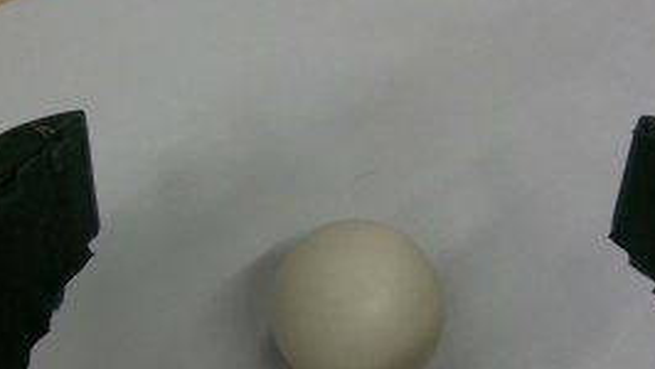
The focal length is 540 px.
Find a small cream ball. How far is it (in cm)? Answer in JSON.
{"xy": [355, 303], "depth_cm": 10.8}
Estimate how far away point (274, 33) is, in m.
0.198
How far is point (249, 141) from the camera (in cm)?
17.2
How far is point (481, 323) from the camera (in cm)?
14.1
